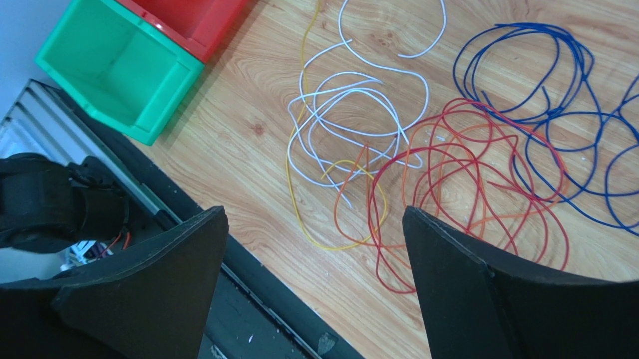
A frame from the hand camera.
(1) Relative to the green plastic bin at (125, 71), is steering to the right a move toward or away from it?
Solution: away from
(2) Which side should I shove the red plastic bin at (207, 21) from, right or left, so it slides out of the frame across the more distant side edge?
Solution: left
